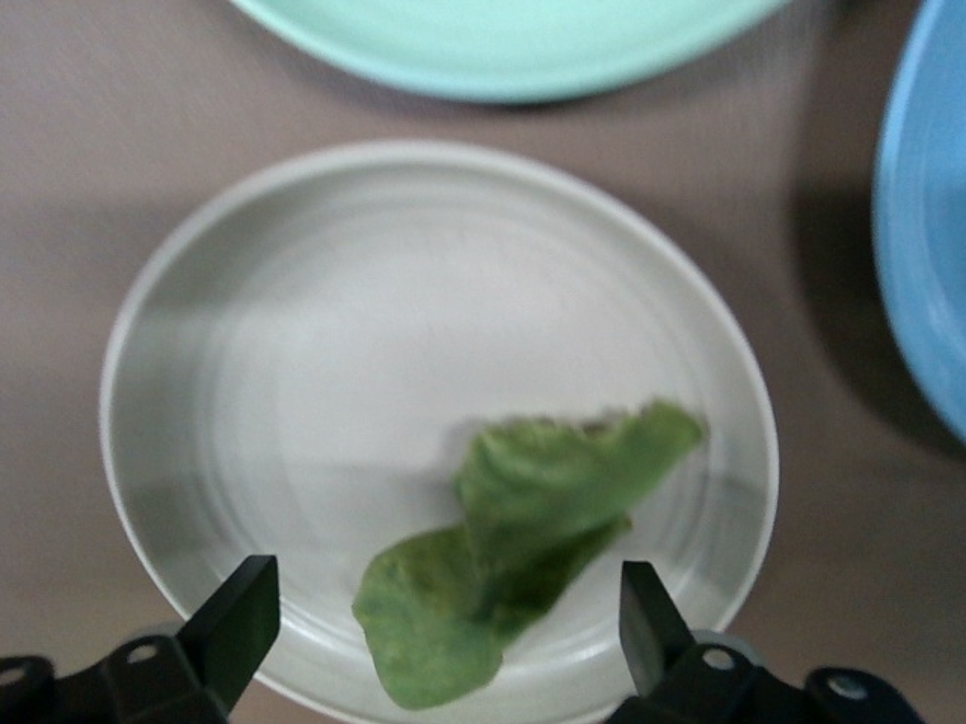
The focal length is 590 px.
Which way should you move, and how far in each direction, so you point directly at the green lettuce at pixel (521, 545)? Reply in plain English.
Shift 0.020 m right and 0.010 m up.
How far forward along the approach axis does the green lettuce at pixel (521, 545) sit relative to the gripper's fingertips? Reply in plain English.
Still 0.007 m.
